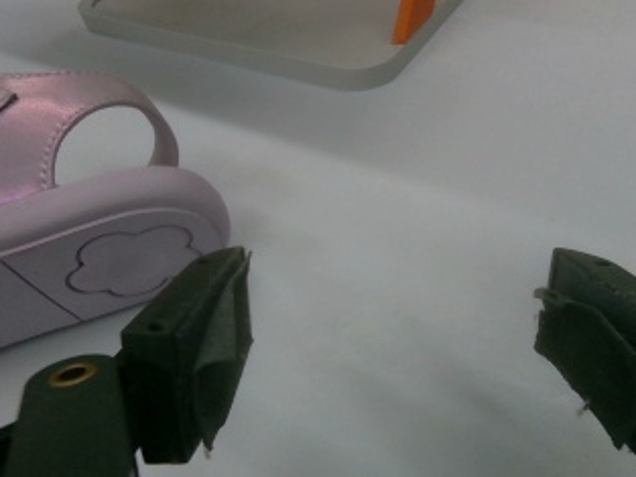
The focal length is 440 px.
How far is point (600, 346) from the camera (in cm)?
7.7
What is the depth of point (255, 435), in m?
0.124
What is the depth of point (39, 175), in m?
0.113
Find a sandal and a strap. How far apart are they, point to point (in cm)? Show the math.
Sandal: pixel (55, 254), depth ≈ 11.4 cm
Strap: pixel (1, 116), depth ≈ 11.5 cm
Difference across the image ≈ 3.9 cm
Depth difference = 11.5 - 11.4 = 0.1 cm
Distance = sqrt(difference across the image^2 + depth difference^2) = sqrt(3.9^2 + 0.1^2) = 3.9 cm
